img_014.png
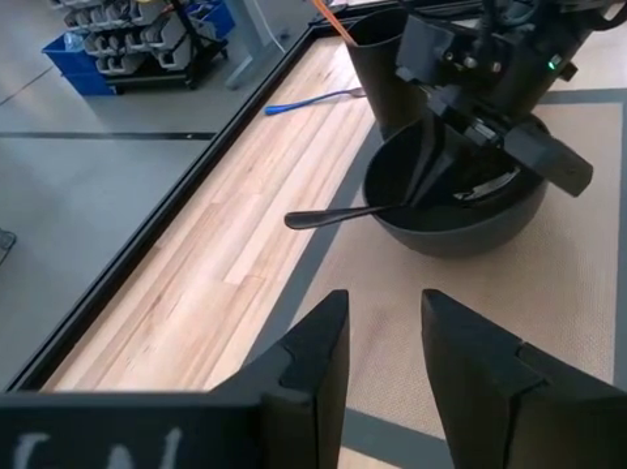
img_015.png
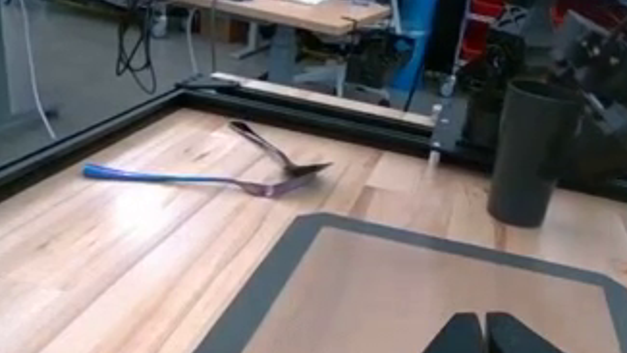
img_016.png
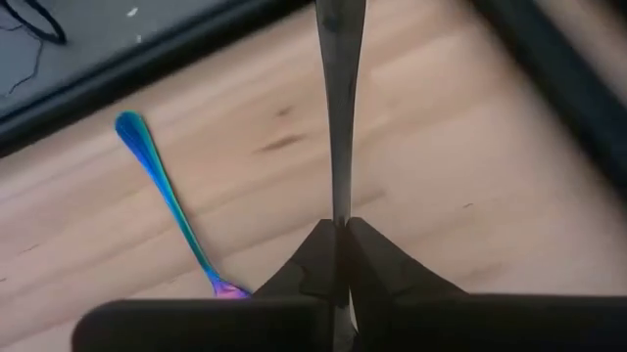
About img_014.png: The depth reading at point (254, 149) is 60 centimeters.
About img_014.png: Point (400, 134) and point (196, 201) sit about 30 centimeters from each other.
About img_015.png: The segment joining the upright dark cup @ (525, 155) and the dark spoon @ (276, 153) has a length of 27 centimeters.
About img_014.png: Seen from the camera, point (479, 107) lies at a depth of 28 centimeters.
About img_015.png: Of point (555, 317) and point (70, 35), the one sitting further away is point (70, 35).
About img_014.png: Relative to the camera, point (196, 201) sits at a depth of 56 centimeters.
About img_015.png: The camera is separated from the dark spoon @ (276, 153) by 69 centimeters.
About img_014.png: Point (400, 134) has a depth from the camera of 38 centimeters.
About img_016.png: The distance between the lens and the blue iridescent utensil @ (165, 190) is 20 centimeters.
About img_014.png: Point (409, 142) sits 38 centimeters from the camera.
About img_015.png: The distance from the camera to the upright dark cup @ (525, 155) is 57 centimeters.
